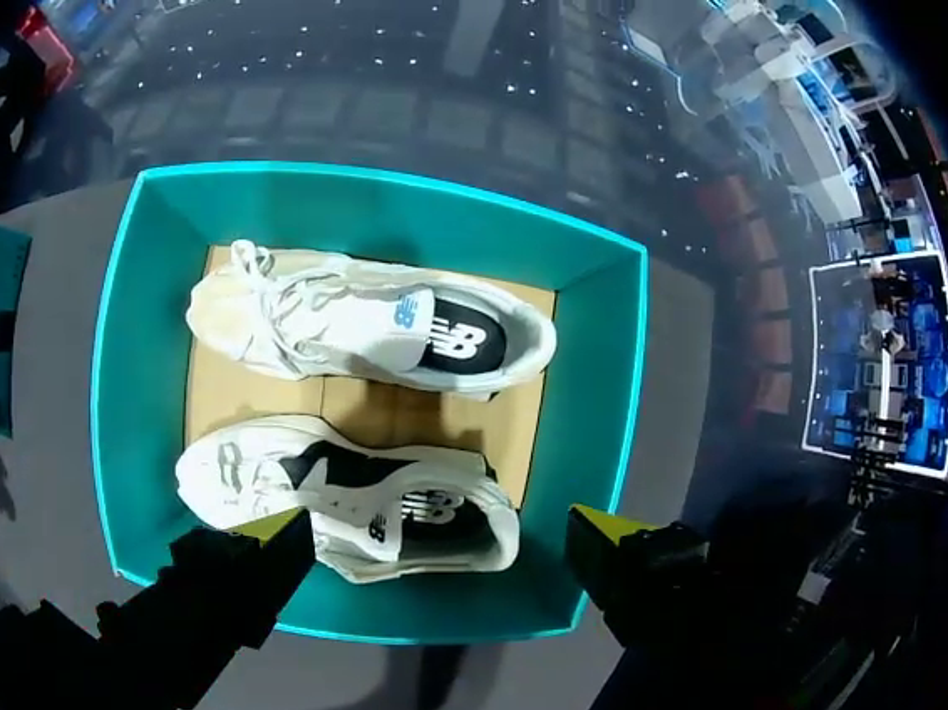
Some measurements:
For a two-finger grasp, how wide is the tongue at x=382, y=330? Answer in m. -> About 0.048 metres.
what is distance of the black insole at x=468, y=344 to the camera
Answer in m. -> About 0.262 metres.
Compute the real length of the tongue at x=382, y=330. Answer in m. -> About 0.075 metres.
